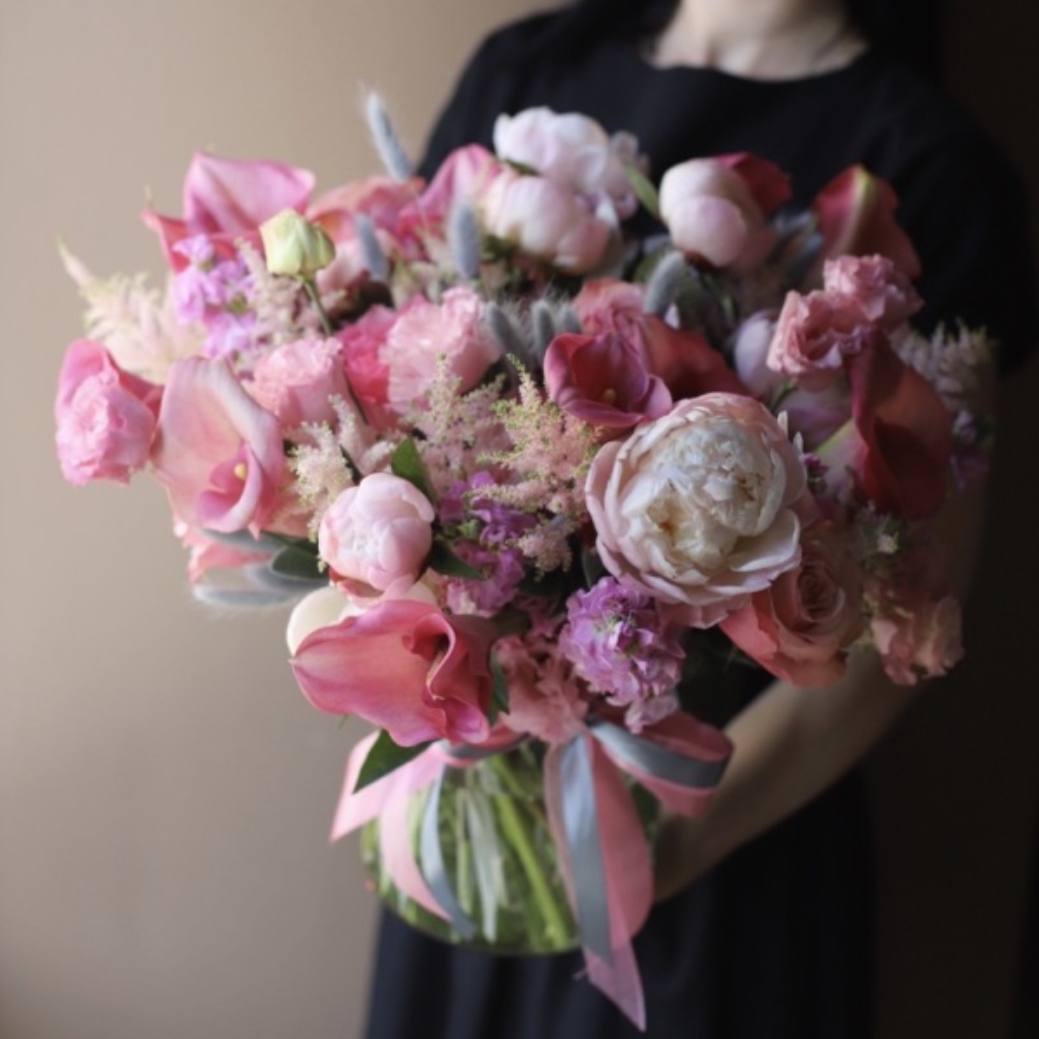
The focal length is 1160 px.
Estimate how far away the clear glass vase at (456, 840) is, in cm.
72.9
